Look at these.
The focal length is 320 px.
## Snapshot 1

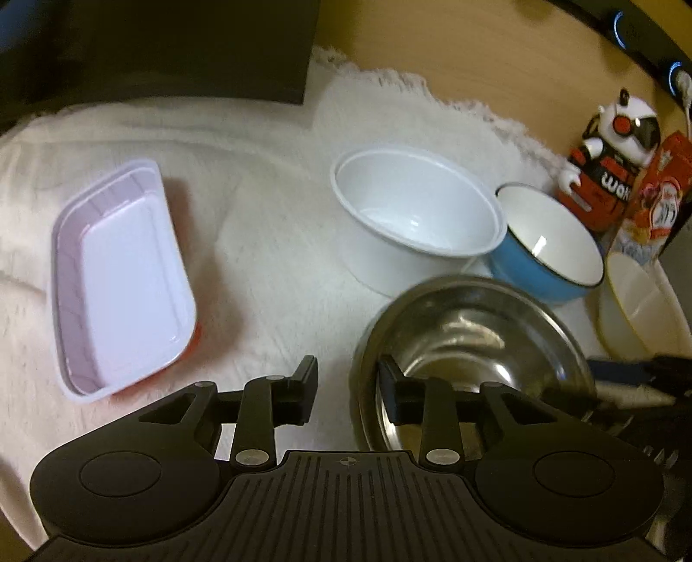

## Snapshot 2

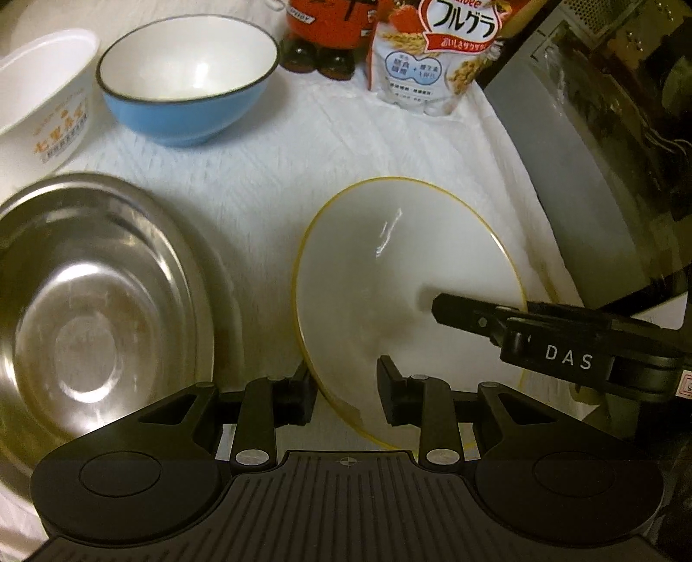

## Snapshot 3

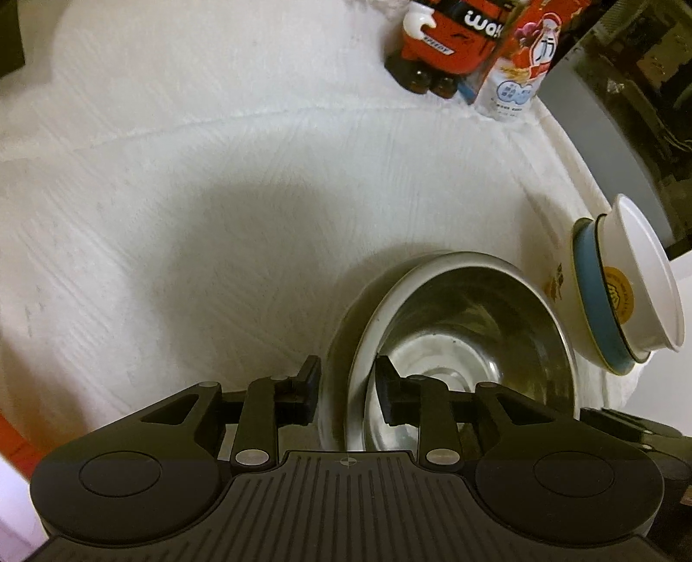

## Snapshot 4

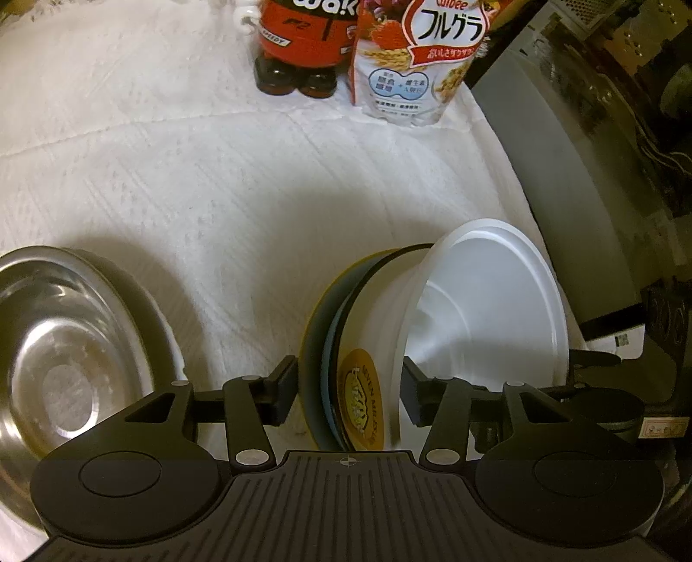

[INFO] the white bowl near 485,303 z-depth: 182mm
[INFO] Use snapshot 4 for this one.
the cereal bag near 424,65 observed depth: 252mm
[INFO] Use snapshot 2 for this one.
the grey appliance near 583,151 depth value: 254mm
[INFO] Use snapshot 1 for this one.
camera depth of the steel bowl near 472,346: 198mm
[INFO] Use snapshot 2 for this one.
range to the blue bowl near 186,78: 232mm
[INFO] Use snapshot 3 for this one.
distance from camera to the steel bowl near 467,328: 197mm
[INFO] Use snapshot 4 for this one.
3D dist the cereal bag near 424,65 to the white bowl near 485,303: 229mm
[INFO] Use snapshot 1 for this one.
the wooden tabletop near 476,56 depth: 328mm
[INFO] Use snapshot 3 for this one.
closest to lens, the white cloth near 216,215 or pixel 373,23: the white cloth near 216,215
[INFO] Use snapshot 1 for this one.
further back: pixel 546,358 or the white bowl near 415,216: the white bowl near 415,216
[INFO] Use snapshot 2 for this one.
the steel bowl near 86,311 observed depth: 151mm
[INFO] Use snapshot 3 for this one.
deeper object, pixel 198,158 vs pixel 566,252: pixel 566,252
